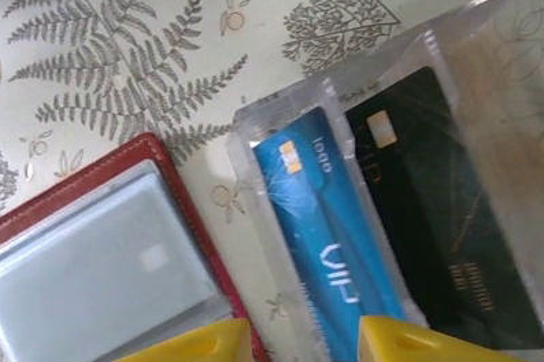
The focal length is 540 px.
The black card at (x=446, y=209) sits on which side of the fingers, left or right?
Right.

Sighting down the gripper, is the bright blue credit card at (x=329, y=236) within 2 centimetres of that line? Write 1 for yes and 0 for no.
0

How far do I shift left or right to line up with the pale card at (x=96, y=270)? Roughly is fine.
Left: 8 centimetres.

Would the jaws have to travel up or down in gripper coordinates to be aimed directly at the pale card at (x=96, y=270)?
Down.

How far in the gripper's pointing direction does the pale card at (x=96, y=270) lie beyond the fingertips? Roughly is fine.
11 centimetres.

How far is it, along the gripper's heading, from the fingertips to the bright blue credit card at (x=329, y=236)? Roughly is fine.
8 centimetres.

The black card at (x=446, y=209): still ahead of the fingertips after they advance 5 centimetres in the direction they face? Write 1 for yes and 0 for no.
1

